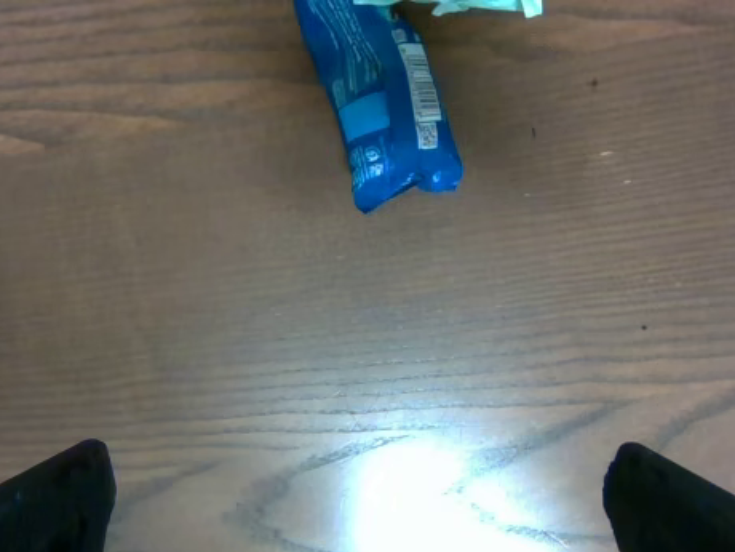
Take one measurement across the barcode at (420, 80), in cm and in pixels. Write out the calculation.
True span: about 3.6 cm
Edges: (411, 43), (430, 121)
Span in the image = sqrt((430 - 411)^2 + (121 - 43)^2) = 80 px
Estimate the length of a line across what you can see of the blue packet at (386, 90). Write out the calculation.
True span: about 4.6 cm
Edges: (334, 107), (431, 76)
Span in the image = sqrt((431 - 334)^2 + (107 - 76)^2) = 102 px
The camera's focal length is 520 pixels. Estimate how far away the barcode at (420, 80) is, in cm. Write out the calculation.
Distance = focal length * true span / span in the image = 520 * 3.6 / 80 = 23.4 cm
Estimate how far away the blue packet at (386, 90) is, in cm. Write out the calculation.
Distance = focal length * true span / span in the image = 520 * 4.6 / 102 = 23.5 cm
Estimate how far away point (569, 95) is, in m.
0.262
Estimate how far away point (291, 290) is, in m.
0.274
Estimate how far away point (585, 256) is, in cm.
26.7
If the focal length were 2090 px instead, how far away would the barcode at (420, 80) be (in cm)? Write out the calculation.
Distance = focal length * true span / span in the image = 2090 * 3.6 / 80 = 94.0 cm
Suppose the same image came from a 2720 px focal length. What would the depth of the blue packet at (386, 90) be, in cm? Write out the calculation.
Distance = focal length * true span / span in the image = 2720 * 4.6 / 102 = 122.7 cm
